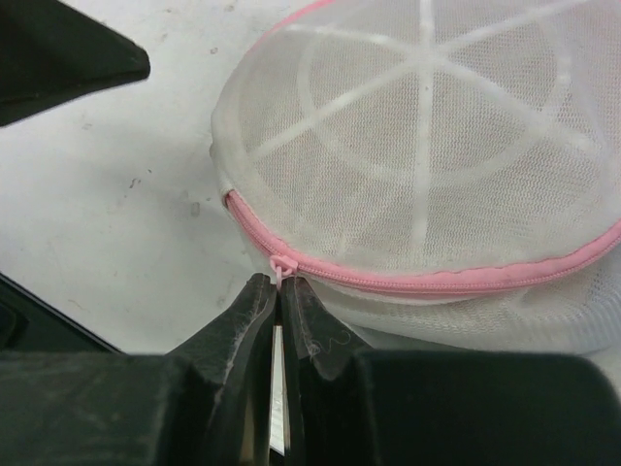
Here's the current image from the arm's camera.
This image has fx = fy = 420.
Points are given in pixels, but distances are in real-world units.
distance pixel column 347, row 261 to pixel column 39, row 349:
10 inches
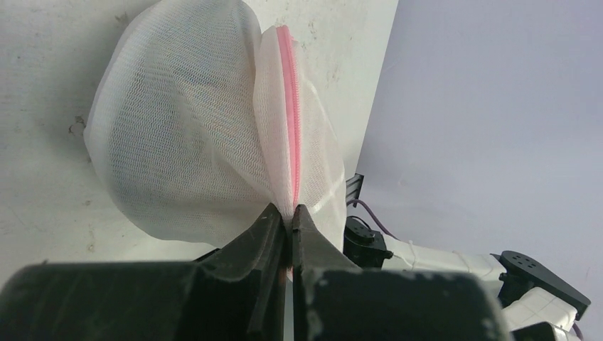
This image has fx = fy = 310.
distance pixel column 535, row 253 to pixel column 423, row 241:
9 inches
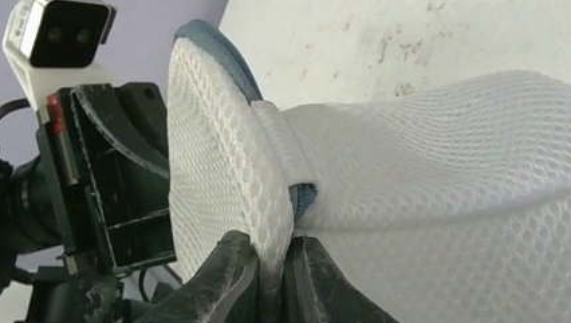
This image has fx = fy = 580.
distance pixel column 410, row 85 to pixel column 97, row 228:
9 inches
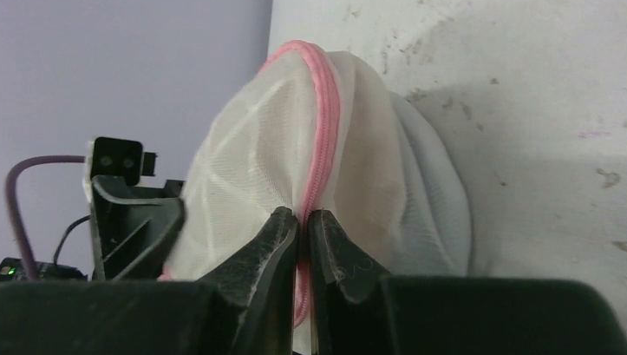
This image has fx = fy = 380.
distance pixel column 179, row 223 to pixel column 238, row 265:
6 inches
